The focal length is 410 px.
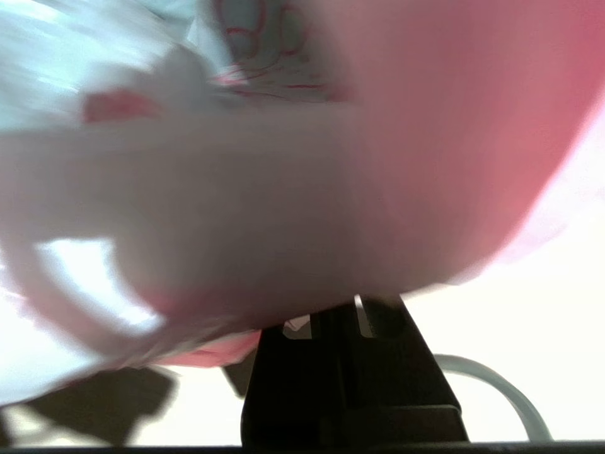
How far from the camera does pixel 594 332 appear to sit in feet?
1.319

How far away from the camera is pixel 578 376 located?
40.5 centimetres

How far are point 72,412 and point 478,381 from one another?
15.12 inches

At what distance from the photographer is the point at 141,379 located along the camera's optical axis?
367 mm

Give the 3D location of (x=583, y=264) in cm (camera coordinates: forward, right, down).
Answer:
(39.4, 26.8, 3.6)

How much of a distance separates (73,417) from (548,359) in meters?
0.454

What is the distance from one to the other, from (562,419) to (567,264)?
156 millimetres

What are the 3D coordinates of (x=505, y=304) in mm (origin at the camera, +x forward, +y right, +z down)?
(391, 193, 74)

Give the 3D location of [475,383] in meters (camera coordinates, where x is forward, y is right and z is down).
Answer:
(0.397, 0.167, 0.152)

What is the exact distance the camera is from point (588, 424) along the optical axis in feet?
1.349

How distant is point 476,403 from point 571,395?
3.82 inches

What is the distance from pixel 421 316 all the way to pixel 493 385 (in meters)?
0.103

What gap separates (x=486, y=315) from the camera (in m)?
0.391

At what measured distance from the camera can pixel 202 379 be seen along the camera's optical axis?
1.223ft

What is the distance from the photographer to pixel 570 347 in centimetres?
40.1

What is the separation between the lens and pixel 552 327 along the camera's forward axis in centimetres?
39.8

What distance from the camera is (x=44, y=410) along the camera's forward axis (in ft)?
1.185

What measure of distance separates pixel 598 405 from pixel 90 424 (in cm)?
49.2
